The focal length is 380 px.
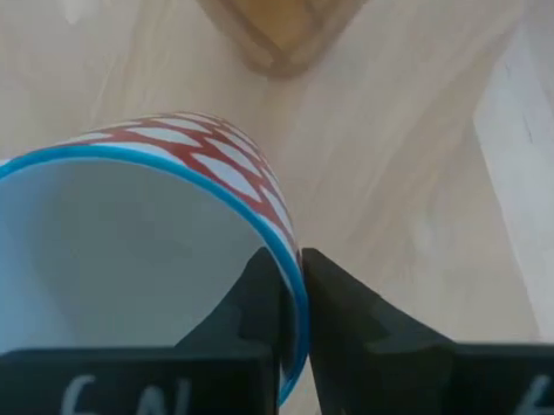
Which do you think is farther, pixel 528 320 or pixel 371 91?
pixel 528 320

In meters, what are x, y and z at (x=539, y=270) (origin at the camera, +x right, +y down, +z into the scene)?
(0.178, 0.043, 0.272)

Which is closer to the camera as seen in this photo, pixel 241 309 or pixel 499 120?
pixel 241 309

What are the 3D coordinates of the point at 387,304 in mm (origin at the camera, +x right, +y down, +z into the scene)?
(21, 19, 74)

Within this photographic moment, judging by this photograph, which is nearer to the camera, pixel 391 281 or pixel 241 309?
pixel 241 309

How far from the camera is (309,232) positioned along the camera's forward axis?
225mm

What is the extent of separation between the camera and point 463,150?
26.4 centimetres

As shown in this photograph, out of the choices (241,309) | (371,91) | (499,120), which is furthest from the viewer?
(499,120)

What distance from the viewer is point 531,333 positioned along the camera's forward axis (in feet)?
0.90

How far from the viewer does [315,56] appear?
218mm

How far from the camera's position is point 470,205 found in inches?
10.52

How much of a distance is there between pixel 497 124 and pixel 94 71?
276 mm

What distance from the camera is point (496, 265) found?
0.27 m

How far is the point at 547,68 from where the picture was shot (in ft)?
0.86

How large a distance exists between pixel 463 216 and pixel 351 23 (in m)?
0.15

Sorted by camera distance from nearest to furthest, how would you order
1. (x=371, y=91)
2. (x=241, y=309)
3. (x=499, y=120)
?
1. (x=241, y=309)
2. (x=371, y=91)
3. (x=499, y=120)

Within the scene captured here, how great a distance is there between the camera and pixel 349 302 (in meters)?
0.07

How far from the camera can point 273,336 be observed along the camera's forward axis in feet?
0.20

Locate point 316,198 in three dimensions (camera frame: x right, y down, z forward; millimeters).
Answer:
(23, -5, 223)

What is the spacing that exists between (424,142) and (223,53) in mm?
126

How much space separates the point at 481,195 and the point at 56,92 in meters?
0.30

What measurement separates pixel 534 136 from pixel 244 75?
0.20m

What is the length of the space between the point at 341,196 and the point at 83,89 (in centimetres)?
19.2
